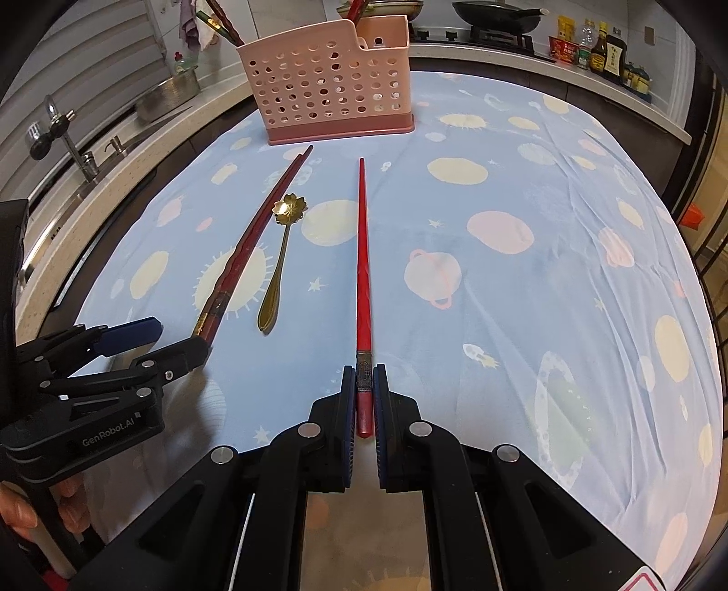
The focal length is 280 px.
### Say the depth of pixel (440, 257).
17.0 cm

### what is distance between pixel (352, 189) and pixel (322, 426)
19.5 cm

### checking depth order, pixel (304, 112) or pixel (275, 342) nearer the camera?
Pixel (275, 342)

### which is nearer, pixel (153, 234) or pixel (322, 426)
Pixel (322, 426)

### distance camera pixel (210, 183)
27.3 cm

